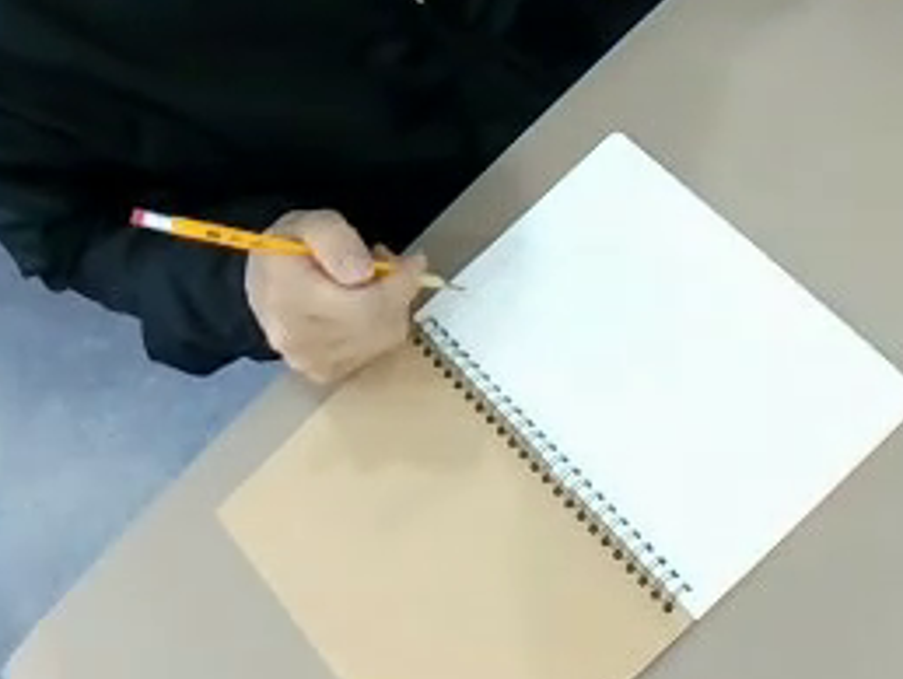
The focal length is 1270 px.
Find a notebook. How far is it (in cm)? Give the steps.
Pixel: (505, 516)
Edge pixels: (339, 676), (774, 264)
Apparent size = √((774 - 339)² + (676 - 264)²) = 599 px
True size ≈ 28.0 cm
Depth = focal length · true size / apparent size = 1270 · 28.0 / 599 = 59.4 cm
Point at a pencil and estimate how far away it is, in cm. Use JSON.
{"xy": [194, 229], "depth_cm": 59.3}
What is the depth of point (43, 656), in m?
0.621
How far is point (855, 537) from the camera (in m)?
0.535
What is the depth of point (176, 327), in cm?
63.4
